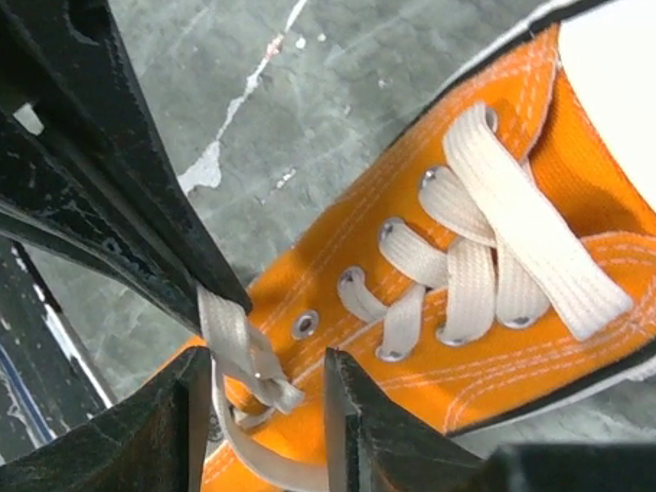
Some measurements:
Euclidean distance, fingertips → the shoe at (629, 170)? 8.8 centimeters.
